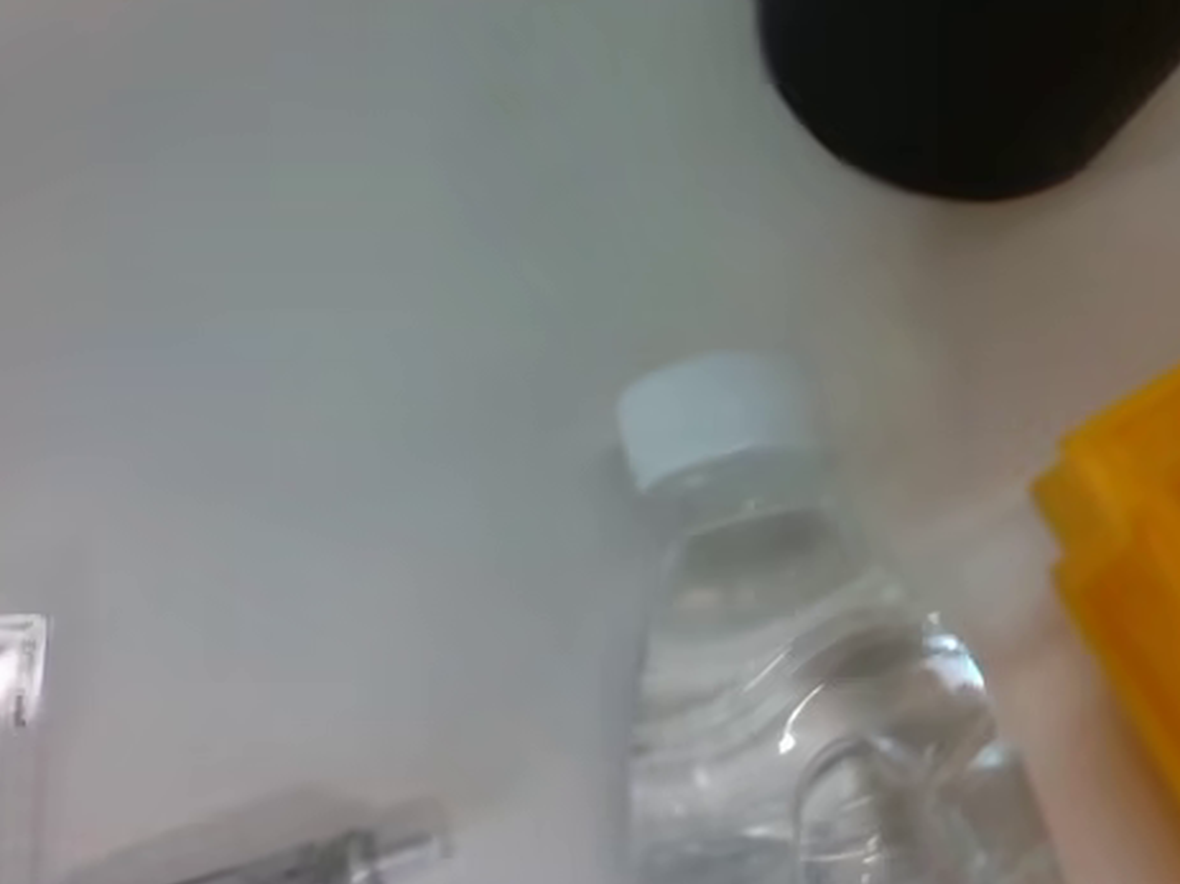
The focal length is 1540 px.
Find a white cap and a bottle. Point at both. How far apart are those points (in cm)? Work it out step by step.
White cap: pixel (725, 403), depth ≈ 24.0 cm
Bottle: pixel (819, 757), depth ≈ 22.9 cm
Gap across the image ≈ 5.3 cm
Depth gap = 24.0 − 22.9 = 1.1 cm
Total distance = √(gap across the image² + depth gap²) = √(5.3² + 1.1²) = 5.4 cm
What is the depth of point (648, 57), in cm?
30.3
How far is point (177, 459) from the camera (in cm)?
26.8
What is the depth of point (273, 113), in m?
0.292
